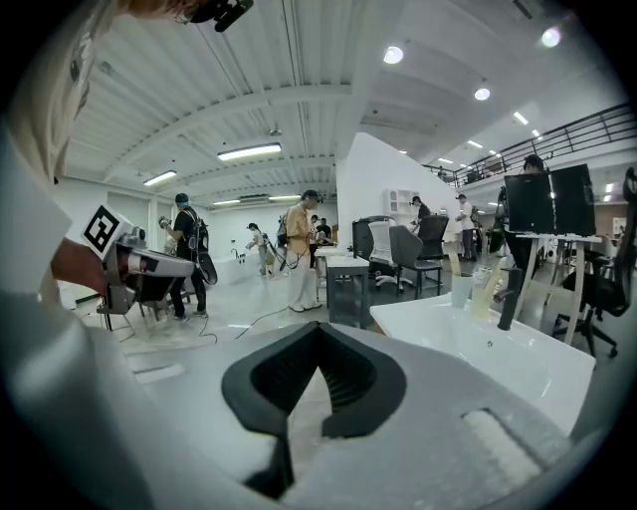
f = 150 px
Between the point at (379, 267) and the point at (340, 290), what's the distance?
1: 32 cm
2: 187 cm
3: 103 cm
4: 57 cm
3: 103 cm
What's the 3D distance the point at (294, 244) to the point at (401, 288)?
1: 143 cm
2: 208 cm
1: 143 cm
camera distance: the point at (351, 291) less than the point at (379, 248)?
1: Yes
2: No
1: Yes
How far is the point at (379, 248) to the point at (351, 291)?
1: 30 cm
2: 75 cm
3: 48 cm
2: 75 cm
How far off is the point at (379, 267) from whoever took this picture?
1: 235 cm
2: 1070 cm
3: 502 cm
1: 235 cm
